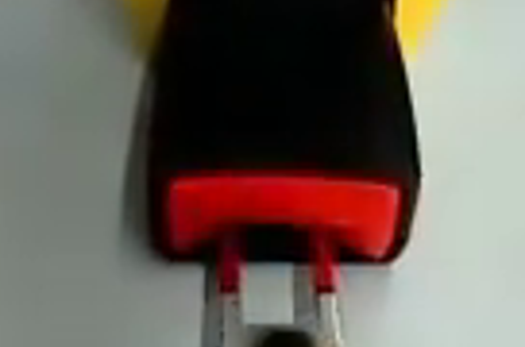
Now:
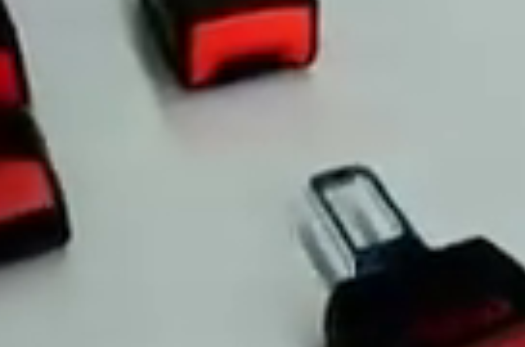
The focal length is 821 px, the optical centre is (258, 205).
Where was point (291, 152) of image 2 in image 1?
out of view
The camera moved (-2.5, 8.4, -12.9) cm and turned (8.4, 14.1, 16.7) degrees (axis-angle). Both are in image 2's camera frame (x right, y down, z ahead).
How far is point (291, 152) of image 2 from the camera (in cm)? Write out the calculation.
In image 1: out of view, so can't triangulate
Depth by eye ≈ 27.0 cm
